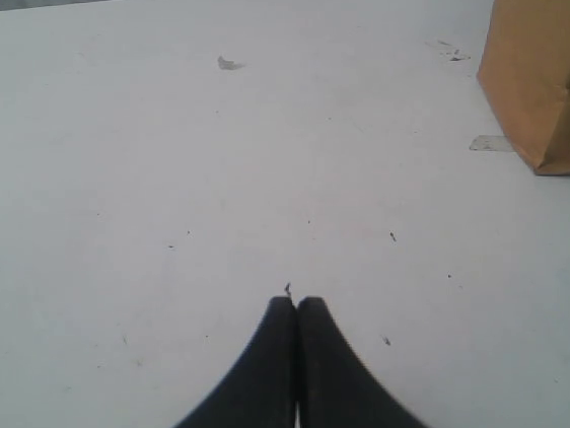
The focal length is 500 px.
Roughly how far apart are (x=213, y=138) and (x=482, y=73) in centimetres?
24.0

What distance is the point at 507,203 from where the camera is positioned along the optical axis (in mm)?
336

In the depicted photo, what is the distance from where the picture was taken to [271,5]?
605mm

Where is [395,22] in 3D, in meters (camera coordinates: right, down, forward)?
(0.123, -0.214, 0.555)

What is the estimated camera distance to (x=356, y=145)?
390 mm

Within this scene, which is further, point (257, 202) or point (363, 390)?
point (257, 202)

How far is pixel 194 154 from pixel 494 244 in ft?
0.741

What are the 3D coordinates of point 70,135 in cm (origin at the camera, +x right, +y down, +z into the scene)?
(-17.8, -6.6, 41.8)

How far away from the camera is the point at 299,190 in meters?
0.355

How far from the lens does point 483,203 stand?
1.107ft

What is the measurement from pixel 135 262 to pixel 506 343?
21.6 centimetres

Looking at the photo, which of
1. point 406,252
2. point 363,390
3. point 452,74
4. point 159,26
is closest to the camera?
point 363,390

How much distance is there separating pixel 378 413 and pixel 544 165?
0.329m

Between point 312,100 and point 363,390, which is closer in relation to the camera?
point 363,390

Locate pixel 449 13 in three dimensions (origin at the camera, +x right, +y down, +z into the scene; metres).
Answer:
(0.188, -0.229, 0.566)

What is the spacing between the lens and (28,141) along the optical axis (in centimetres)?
41.4

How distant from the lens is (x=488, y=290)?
0.935 ft

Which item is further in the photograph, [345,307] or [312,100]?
[312,100]

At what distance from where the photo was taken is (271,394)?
0.077 m

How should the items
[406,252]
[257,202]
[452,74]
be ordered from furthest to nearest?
[452,74] → [257,202] → [406,252]

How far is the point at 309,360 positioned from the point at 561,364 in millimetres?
215

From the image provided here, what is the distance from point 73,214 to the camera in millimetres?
346

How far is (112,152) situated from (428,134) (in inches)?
9.94
